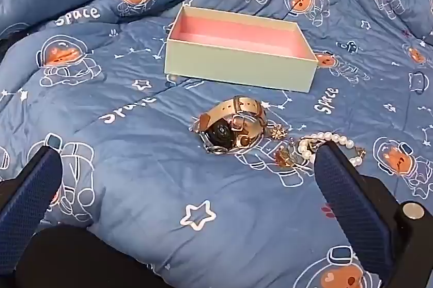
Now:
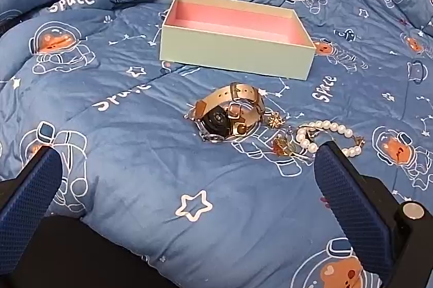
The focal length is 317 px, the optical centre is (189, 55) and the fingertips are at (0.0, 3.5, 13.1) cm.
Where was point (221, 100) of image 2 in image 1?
[225, 113]
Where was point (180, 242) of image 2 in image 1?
[185, 250]
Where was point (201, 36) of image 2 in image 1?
[205, 50]
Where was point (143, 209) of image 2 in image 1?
[150, 220]
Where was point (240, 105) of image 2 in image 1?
[243, 117]
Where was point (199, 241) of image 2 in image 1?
[204, 249]
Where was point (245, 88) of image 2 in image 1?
[248, 101]
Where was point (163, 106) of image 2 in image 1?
[168, 119]
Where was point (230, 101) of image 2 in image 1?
[234, 114]
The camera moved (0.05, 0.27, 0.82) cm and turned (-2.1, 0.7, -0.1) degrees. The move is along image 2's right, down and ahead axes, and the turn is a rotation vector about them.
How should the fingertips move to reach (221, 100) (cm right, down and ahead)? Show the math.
Same point in image 1: (225, 113)
Lens distortion: small
With the camera's turn undone = (225, 113) rotated by (2.1, -0.7, 0.1) degrees = (221, 101)
Disparity in y = 101 − 100 = 1 px, too small to triangulate
Depth ≈ 27.5 cm
Right of the camera = (x − centre x) × depth / focal length = (221 − 189) × 27.5 / 317 = 2.8 cm
Down from the camera = (y − centre y) × depth / focal length = (100 − 55) × 27.5 / 317 = 3.9 cm
Offset = (right, down, depth) − fingertips = (2.8, 3.9, 27.5) − (0.0, 3.5, 13.1) = (2.8, 0.4, 14.4) cm
Is that point where the fingertips would close? no
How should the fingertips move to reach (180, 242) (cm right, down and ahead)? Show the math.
Same point in image 1: (185, 250)
Lens distortion: too large to triangulate
Depth ≈ 19.6 cm
Right of the camera ≈ -0.6 cm
Down from the camera ≈ 13.2 cm
Offset = (right, down, depth) − fingertips = (-0.6, 13.2, 19.6) − (0.0, 3.5, 13.1) = (-0.6, 9.7, 6.5) cm
Is that point where the fingertips would close? no
